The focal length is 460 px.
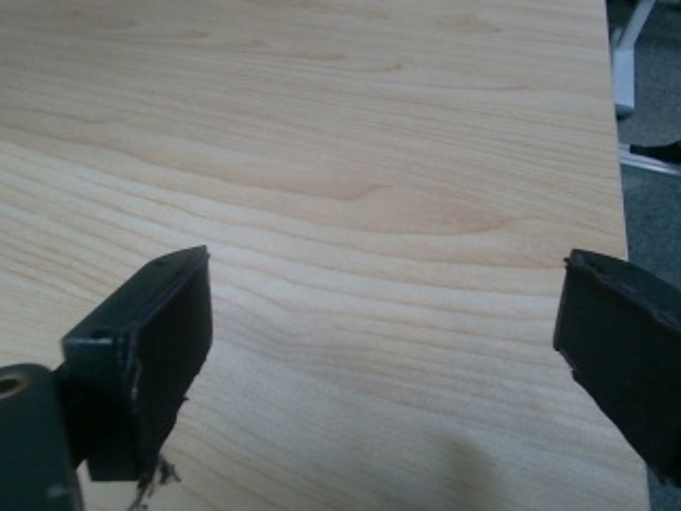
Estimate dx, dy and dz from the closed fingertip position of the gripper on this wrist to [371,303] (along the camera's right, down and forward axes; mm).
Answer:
(2, 9, 38)

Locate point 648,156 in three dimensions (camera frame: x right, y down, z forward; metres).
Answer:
(0.748, -0.241, 1.122)

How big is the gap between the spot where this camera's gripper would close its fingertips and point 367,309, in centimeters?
3.8

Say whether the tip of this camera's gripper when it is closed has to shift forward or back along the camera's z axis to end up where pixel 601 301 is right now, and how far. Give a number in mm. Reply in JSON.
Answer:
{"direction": "back", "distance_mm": 28}

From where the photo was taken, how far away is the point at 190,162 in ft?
0.64

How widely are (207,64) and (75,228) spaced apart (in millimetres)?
124

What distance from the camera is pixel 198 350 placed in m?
0.09

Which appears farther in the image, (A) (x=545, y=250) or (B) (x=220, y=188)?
(B) (x=220, y=188)

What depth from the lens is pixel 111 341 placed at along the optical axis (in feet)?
0.20

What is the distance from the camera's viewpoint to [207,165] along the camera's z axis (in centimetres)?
19.5

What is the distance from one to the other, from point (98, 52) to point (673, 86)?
63.85 inches

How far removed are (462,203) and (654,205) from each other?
108.8cm

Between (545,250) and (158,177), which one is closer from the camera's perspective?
(545,250)

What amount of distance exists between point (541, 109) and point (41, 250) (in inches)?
8.81

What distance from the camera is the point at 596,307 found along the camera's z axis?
0.281ft

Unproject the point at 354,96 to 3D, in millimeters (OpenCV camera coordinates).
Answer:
(7, -79, 229)

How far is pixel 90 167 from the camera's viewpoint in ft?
0.64

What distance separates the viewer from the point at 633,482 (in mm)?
116

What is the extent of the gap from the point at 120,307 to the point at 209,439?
0.07m

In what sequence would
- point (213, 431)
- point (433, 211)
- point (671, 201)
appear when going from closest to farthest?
point (213, 431) → point (433, 211) → point (671, 201)

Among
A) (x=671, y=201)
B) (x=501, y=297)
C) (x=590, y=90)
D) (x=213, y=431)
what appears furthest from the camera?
(x=671, y=201)

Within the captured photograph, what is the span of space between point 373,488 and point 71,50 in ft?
0.91

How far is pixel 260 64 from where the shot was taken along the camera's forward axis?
0.818 feet

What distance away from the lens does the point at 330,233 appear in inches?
6.71

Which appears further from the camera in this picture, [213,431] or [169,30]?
[169,30]

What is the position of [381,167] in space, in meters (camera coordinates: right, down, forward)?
(0.017, -0.037, 0.195)

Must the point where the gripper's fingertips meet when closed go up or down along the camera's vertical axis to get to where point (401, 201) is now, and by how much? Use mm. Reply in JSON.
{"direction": "up", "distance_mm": 28}
